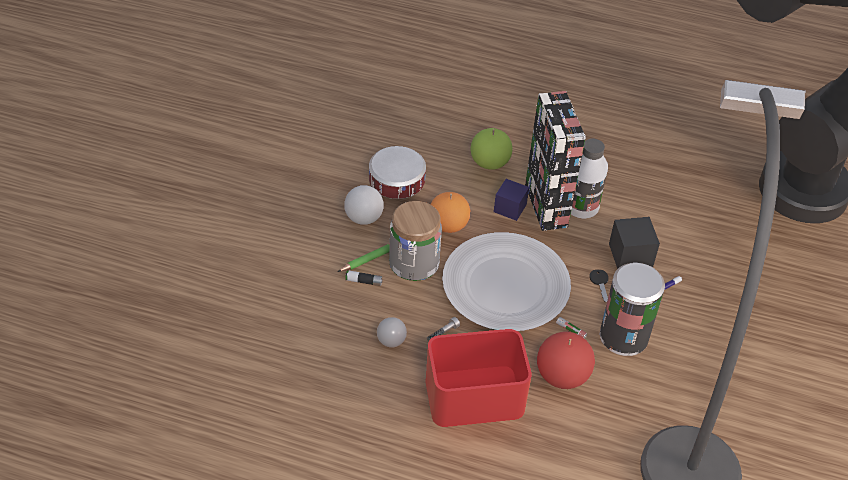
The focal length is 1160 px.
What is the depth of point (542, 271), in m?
1.63
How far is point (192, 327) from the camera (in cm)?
155.2
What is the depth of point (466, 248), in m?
1.65
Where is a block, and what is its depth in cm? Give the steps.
Location: (511, 199)
Edge pixels: (505, 215), (517, 183)
Span in the image = √((517 - 505)² + (215 - 183)²) = 34 px
Physical span ≈ 5.0 cm
Distance = focal length × physical span / span in the image = 1160 × 5.0 / 34 = 170.6 cm
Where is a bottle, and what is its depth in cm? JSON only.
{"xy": [590, 180], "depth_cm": 165.4}
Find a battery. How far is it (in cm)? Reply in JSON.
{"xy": [363, 278], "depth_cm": 160.4}
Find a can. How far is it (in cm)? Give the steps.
Location: (397, 172)
Edge pixels: (369, 172), (425, 172)
Span in the image = 425 - 369 = 56 px
Physical span ≈ 8.3 cm
Distance = focal length × physical span / span in the image = 1160 × 8.3 / 56 = 171.9 cm
